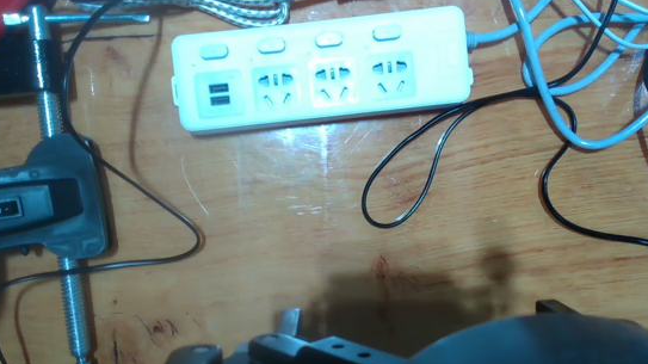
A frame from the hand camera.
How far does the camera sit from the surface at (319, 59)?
Around 39.3 centimeters
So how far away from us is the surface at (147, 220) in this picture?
Around 42.5 centimeters
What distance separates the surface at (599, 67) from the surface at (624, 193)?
Around 10.0 centimeters
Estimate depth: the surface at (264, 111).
Around 39.4 centimeters
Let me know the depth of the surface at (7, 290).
Around 42.5 centimeters
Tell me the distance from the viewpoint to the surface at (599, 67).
Around 41.5 centimeters
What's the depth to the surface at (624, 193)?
Around 42.5 centimeters
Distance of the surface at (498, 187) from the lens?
Around 42.5 centimeters
